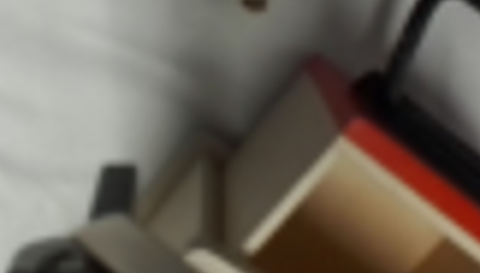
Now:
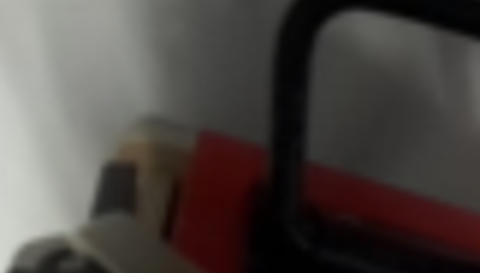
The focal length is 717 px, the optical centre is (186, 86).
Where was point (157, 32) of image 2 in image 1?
[176, 137]
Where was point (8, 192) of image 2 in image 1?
[58, 199]
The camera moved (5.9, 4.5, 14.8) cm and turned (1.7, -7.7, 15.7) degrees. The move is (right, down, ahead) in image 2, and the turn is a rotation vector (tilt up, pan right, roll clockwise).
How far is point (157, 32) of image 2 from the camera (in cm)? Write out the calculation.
Same point in image 1: (176, 137)
Lens distortion: small
With the camera's turn undone = (176, 137) rotated by (-1.7, 7.7, -15.7) degrees = (289, 146)
Shift in x = 289 - 157 = 132 px
Pixels from centre = 289 - 186 = 103 px
Depth = (focal length × move right - pixels from centre × move ahead) / shift = (717 × 5.9 - 103 × 14.8) / 132 = (4230.3 - 1524.4) / 132 = 2705.9 / 132 = 20.5 cm
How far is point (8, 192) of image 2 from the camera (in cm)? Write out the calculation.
Same point in image 1: (58, 199)
Lens distortion: small
With the camera's turn undone = (58, 199) rotated by (-1.7, 7.7, -15.7) degrees = (192, 236)
Shift in x = 192 - 8 = 184 px
Pixels from centre = 192 - 186 = 6 px
Depth = (focal length × move right - pixels from centre × move ahead) / shift = (717 × 5.9 - 6 × 14.8) / 184 = (4230.3 - 88.8) / 184 = 4141.5 / 184 = 22.5 cm
